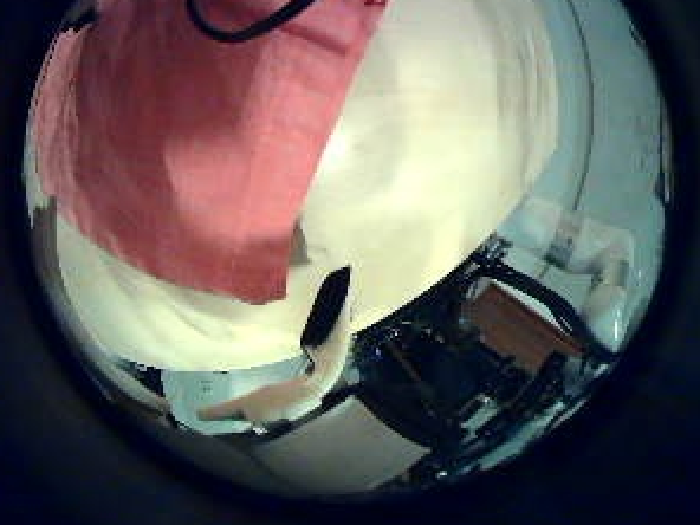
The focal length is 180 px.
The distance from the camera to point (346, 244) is 100 millimetres.
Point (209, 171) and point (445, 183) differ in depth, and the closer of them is point (209, 171).
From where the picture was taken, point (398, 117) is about 62 millimetres away.
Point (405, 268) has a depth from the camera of 140 millimetres.
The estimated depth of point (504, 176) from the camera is 142 millimetres.
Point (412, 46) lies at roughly 38 millimetres from the camera.
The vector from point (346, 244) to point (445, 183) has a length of 77 millimetres.
